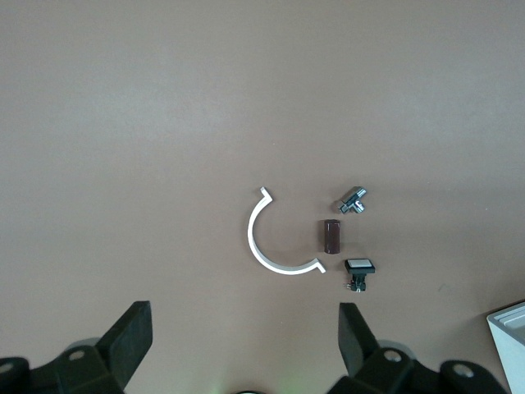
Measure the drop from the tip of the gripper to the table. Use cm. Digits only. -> 44.3
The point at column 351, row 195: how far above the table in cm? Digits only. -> 1.6
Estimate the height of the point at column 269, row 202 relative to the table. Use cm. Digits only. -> 1.5
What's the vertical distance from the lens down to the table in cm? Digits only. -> 59.4
